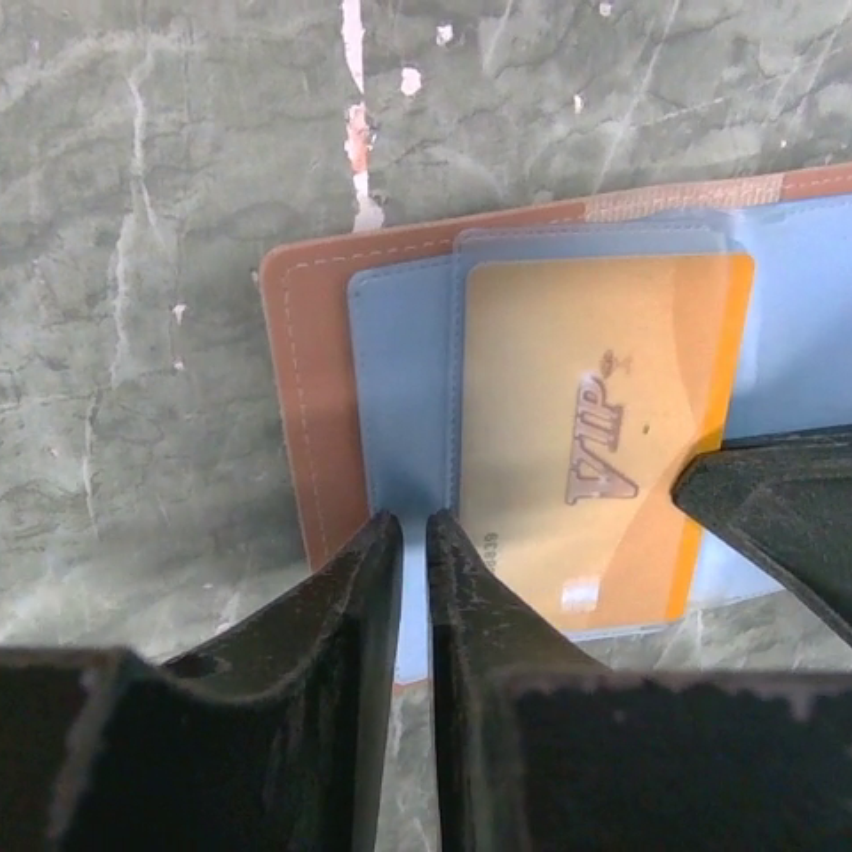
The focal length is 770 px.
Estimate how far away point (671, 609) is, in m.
0.176
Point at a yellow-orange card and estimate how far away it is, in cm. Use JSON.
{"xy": [600, 347], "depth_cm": 14.2}
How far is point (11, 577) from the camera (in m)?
0.134
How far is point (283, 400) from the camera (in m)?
0.136
